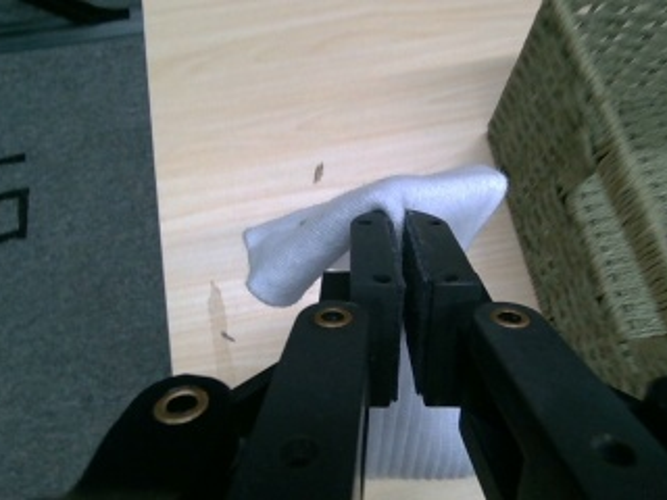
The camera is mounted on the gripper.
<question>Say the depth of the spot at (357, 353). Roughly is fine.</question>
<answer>~7 cm</answer>
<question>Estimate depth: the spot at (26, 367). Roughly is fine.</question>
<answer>~93 cm</answer>
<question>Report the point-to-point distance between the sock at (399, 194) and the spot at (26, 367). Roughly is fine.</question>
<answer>~104 cm</answer>
